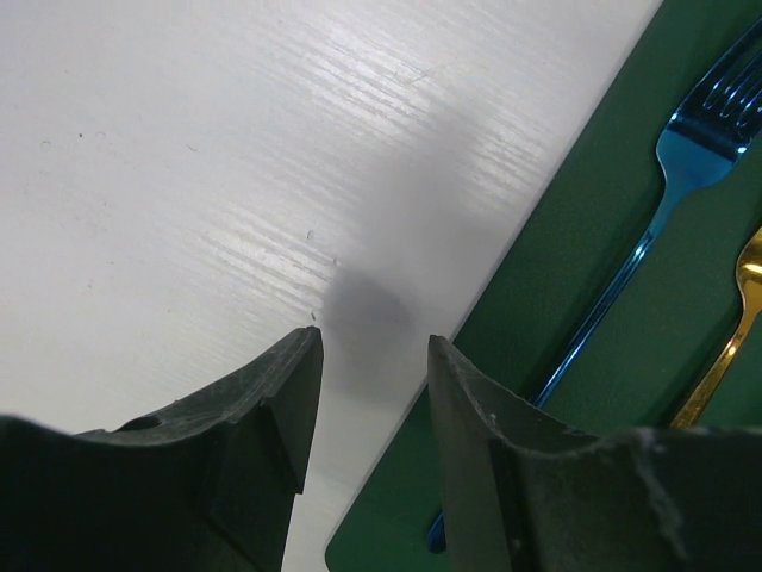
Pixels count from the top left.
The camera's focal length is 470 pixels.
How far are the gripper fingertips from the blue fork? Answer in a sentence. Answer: The separation between the fingertips and the blue fork measures 119 millimeters.
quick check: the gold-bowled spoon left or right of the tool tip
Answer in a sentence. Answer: The gold-bowled spoon is positioned to the gripper's right.
